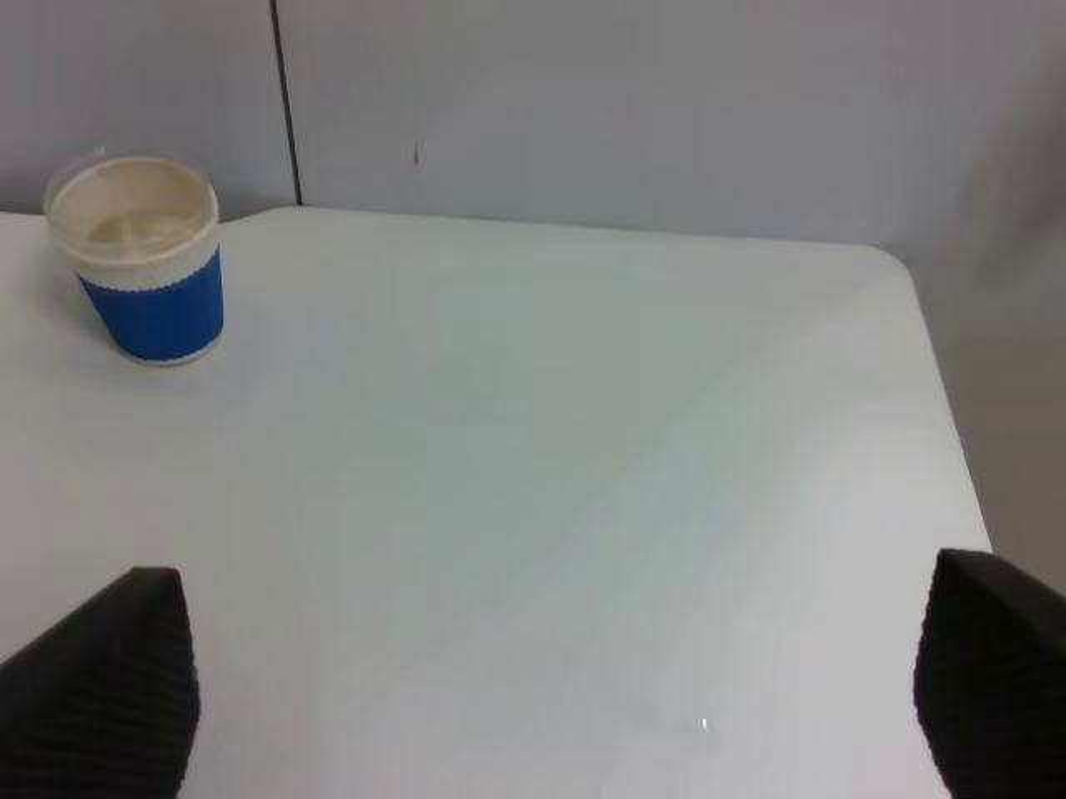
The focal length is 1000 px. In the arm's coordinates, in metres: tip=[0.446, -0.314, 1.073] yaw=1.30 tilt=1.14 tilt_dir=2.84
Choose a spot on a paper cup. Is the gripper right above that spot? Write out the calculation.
Paper cup: at (139, 258)
Spot straight below the gripper: below the image
Error right in the image ≈ -0.169 m
Error up in the image ≈ 0.311 m
Image right, in the arm's axes = (cos(yaw), sin(yaw)) = (cos(1.30), sin(1.30)) = (0.267, 0.964)
Image up, in the arm's axes = (-sin(yaw), cos(yaw)) = (-0.964, 0.267)
Move = error right * image right + error up * image up = -0.169 * (0.267, 0.964) + 0.311 * (-0.964, 0.267) = (-0.345, -0.080) m
Target = tip + move = (0.446, -0.314) + (-0.345, -0.080) = (0.101, -0.394) m
Distance to move = sqrt((-0.345)^2 + (-0.080)^2) = 0.354 m
Lined up (within 0.02 m)? 0.354 >= 0.02, so no
